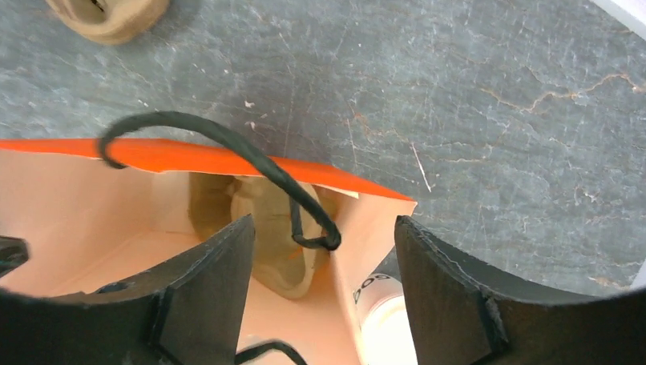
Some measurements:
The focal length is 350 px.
**Question:** How do the spot at pixel (223, 7) and the spot at pixel (644, 183) compare, which is closer to the camera? Answer in a sentence.
**Answer:** I'd say the spot at pixel (223, 7).

**Question:** Quick one: depth of the spot at pixel (297, 158) in inches? Answer in a sentence.
**Answer:** It's roughly 16.8 inches from the lens.

**Question:** What's the range from the camera to the spot at pixel (470, 30) in inches? Answer in a sentence.
**Answer:** That's 17.4 inches.

**Question:** Range to the spot at pixel (356, 170) in inches? Answer in a sentence.
**Answer:** Its depth is about 17.3 inches.

**Question:** I need to know if the spot at pixel (156, 190) is closer than 40 inches to the camera. True or false?
**Answer:** true

**Question:** Need depth of the spot at pixel (463, 14) from the camera. (in inches) Answer in a sentence.
**Answer:** The camera is 17.3 inches from the spot at pixel (463, 14).

